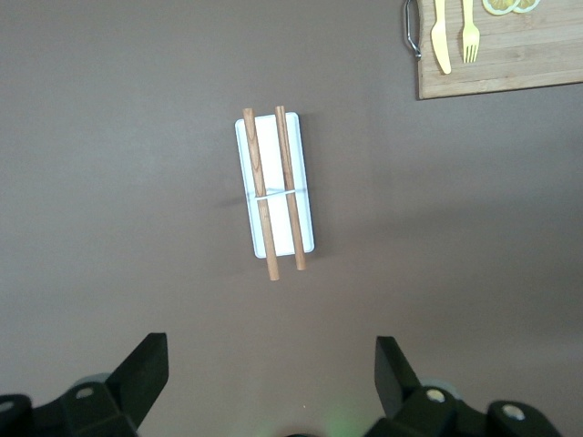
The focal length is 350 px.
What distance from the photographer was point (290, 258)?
63.1cm

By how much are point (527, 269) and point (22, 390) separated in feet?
3.201

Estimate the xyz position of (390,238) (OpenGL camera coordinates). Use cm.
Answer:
(17.1, -3.0, -62.9)

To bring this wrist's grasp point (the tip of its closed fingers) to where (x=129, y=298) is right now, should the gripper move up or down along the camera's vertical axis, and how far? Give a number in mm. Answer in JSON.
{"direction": "down", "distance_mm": 76}

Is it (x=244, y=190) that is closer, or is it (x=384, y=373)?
(x=384, y=373)

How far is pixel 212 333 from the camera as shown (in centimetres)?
65.6

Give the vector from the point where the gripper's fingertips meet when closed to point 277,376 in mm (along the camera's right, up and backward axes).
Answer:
(-22, -234, -511)

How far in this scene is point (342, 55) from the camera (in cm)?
57.1

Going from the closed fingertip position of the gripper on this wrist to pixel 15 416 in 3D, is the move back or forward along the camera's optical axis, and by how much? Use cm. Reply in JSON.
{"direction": "back", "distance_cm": 6.9}

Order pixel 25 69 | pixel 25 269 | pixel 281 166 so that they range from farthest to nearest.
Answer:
pixel 25 269
pixel 25 69
pixel 281 166

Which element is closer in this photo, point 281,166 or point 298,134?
point 281,166

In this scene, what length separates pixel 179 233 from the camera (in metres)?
0.620

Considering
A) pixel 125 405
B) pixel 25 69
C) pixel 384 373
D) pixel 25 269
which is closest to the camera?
pixel 125 405

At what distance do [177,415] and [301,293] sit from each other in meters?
0.351

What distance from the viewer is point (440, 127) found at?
1.950 feet

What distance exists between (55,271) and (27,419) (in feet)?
2.087

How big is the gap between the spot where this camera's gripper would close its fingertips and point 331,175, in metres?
0.471

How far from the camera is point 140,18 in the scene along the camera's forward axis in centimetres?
55.5

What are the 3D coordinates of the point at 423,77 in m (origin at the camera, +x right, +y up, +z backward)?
(0.209, 0.235, -0.570)

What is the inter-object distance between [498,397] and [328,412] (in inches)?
13.28

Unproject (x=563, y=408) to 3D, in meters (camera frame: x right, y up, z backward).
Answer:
(0.533, -0.369, -0.696)

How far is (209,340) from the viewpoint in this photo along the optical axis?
0.658m

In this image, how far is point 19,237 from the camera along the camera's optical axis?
0.615 metres

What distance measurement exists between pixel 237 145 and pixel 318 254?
0.236m

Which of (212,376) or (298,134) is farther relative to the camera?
(212,376)

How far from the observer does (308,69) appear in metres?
0.574

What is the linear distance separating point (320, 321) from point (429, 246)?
0.794 feet
